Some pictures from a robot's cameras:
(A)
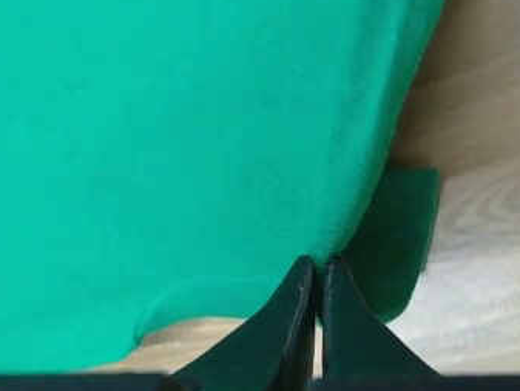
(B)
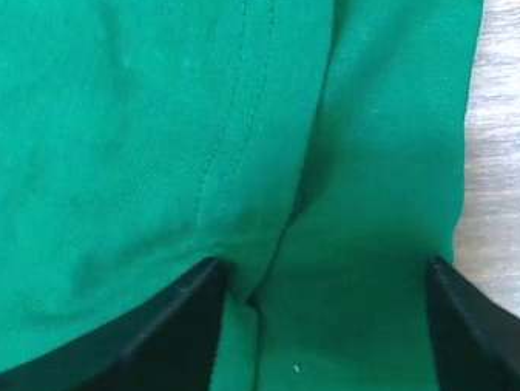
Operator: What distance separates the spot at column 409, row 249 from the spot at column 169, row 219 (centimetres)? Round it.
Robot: 6 cm
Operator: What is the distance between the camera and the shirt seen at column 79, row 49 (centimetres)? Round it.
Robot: 16 cm
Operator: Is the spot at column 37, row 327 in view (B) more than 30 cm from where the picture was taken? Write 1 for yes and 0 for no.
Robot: 0
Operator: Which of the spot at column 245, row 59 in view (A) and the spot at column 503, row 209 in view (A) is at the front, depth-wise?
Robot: the spot at column 503, row 209 in view (A)
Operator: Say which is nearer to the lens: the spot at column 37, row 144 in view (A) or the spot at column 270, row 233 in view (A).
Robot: the spot at column 270, row 233 in view (A)
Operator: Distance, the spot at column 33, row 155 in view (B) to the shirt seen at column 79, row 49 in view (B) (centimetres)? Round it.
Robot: 3 cm
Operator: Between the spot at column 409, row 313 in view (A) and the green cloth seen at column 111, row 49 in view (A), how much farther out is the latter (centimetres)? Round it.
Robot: 6 cm
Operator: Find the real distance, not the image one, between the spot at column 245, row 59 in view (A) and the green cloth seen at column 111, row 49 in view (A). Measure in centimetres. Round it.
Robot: 8 cm
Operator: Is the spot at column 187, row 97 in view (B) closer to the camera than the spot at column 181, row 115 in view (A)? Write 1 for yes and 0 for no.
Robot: 1
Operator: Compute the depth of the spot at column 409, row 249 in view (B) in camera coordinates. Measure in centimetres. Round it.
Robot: 15 cm
